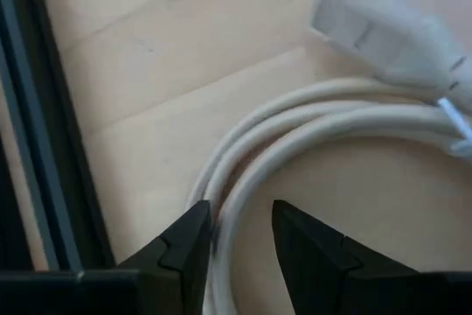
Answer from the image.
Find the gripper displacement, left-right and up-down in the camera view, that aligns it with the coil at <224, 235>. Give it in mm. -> I'd say 6 mm to the left and 7 mm down.
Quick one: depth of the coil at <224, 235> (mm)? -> 105 mm or so.
